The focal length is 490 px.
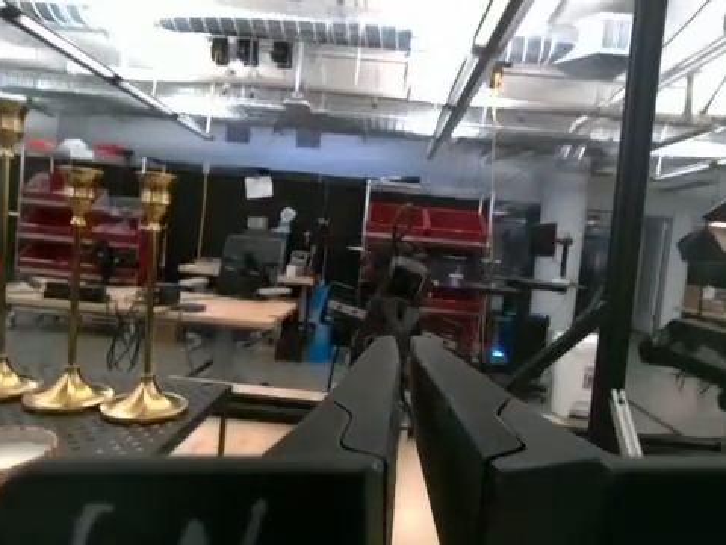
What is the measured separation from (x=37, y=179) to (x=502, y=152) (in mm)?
5098

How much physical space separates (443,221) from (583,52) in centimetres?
210.6

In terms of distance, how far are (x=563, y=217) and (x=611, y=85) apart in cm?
125.9

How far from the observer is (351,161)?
17.067ft

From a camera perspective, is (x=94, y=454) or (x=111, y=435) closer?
(x=94, y=454)

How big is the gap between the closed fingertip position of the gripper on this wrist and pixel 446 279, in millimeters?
4760

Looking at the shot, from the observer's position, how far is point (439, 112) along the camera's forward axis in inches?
191.13

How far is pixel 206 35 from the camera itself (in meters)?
4.078

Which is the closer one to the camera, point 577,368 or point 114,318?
point 114,318

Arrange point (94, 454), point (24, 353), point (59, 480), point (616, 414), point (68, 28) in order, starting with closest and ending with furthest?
point (59, 480), point (94, 454), point (616, 414), point (24, 353), point (68, 28)

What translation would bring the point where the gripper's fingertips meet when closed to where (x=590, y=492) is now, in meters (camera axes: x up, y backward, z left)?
(0.003, 0.071, -0.008)

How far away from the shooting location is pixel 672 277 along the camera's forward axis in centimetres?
448.5

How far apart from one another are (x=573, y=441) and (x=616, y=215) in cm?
77.6

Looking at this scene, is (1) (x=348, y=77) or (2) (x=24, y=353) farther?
(1) (x=348, y=77)

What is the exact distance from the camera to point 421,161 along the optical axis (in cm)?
512.6

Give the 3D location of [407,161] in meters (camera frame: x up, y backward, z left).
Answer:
(1.162, -5.140, -0.466)

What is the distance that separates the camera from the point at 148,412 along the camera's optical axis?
1.247 feet

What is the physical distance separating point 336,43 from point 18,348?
3432 mm

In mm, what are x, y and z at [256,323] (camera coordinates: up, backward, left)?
(-220, -2127, 463)

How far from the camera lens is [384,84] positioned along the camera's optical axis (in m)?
4.612

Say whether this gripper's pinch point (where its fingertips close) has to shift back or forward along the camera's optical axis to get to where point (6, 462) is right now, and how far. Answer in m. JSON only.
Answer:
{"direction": "forward", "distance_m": 0.115}

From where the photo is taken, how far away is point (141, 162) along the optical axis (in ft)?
17.872

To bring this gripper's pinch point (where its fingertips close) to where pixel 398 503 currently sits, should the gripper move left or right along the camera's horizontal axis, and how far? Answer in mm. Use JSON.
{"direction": "right", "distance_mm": 31}

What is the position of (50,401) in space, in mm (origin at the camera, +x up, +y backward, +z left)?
(-103, -384, 248)

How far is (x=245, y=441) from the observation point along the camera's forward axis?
0.693 meters

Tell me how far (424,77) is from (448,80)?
227mm

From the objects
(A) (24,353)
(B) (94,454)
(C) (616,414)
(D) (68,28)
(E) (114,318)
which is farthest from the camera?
(D) (68,28)
